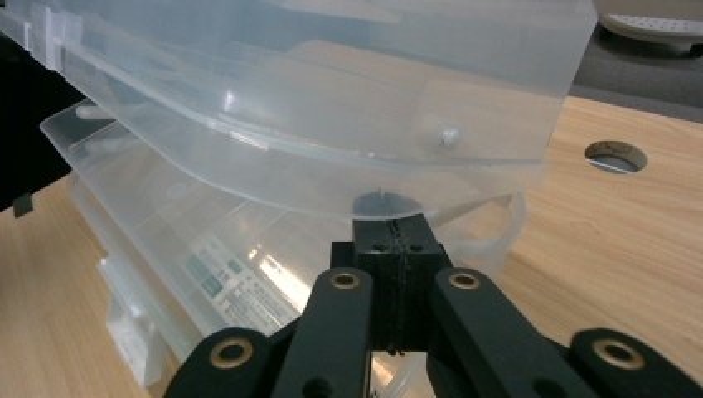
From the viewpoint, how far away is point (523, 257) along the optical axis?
0.28 meters

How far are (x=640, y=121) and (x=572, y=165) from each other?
0.331 feet

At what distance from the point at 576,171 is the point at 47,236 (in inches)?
22.55

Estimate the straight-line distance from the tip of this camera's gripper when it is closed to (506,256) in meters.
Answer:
0.21

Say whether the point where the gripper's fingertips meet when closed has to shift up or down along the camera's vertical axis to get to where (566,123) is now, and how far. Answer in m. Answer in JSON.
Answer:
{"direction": "up", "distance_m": 0.087}

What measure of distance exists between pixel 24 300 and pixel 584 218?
1.718 ft

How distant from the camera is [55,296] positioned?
34.7cm

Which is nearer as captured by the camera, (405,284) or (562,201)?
(405,284)

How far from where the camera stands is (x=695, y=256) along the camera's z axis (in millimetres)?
259

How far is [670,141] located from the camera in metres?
0.34

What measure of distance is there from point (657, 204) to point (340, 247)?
32.5 cm

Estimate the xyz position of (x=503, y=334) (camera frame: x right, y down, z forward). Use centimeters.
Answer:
(2.4, 2.2, 5.7)

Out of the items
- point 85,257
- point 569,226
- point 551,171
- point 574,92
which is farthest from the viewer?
point 574,92

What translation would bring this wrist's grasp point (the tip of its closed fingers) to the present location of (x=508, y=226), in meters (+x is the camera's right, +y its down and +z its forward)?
(0.122, 0.017, 0.187)

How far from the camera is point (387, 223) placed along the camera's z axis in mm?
101

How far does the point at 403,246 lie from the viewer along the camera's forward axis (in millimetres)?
84

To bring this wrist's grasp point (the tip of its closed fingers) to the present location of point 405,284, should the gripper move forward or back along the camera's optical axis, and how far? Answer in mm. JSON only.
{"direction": "back", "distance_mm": 32}

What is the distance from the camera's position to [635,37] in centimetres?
148.7

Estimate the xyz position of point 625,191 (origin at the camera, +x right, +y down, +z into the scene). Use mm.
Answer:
(239, -6, 310)

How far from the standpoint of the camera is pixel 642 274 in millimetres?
257

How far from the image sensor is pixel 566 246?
0.931ft

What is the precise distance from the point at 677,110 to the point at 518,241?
55.07 inches

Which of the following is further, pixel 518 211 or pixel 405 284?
pixel 518 211

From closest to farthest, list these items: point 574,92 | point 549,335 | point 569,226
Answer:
point 549,335
point 569,226
point 574,92

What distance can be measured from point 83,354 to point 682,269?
46.5 cm

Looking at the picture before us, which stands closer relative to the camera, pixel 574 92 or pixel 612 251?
pixel 612 251

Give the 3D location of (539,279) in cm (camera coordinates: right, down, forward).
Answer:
(14.2, 6.1, 26.9)
